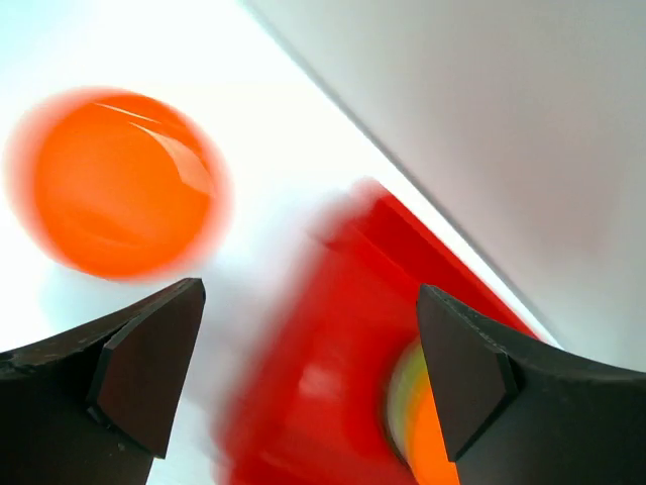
At what distance from the camera does the bin at x=343, y=355 appear? Reply in plain English.
The bin at x=343, y=355 sits 0.435 metres from the camera.
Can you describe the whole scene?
Two dark gripper jaws reach in from the lower left and lower right over a bright white surface. A round, shiny orange object is at the upper left, and a red container with something orange and greenish in it is at the lower right. A plain greyish area fills the upper right corner, and much of the view is blurred.
Could you figure out which of pixel x=24, y=92 and pixel x=415, y=212 is farther away? Reply in plain English.
For pixel x=24, y=92 versus pixel x=415, y=212, the deeper object is pixel x=415, y=212.
How far is pixel x=371, y=171 from where the picture was taken? Reply in plain English.
The distance between the lens and pixel x=371, y=171 is 0.466 metres.
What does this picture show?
A gripper's two dark jaws are seen over a white surface with a round orange object and a red container on it, all somewhat blurred.
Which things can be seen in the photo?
Dark gripper jaws, a round orange object, a red container with something orange and greenish in it, a white surface
